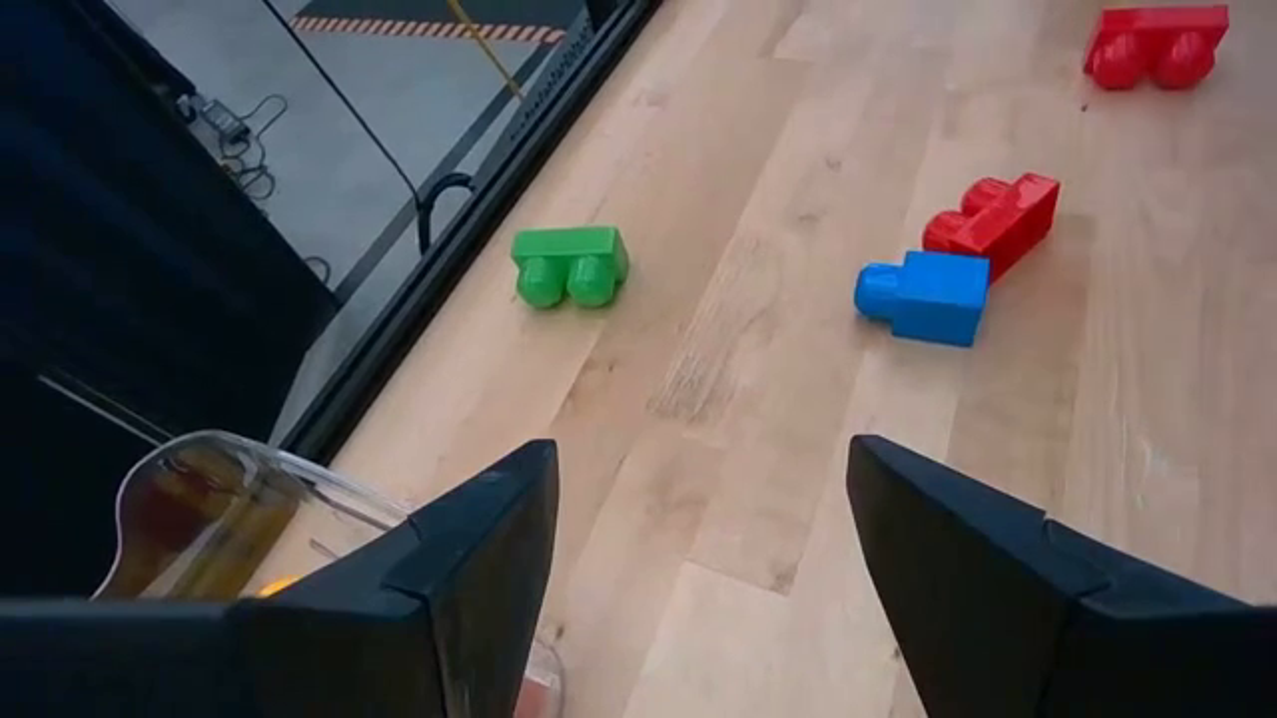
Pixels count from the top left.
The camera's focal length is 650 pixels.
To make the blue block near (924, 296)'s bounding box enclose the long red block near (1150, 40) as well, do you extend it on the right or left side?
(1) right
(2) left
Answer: (1)
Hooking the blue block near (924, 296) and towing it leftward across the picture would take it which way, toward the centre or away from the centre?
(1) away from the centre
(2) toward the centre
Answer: (2)
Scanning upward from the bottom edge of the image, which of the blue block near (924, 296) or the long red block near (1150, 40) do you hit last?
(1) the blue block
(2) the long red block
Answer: (2)
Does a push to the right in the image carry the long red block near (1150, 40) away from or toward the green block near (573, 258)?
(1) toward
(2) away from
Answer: (2)
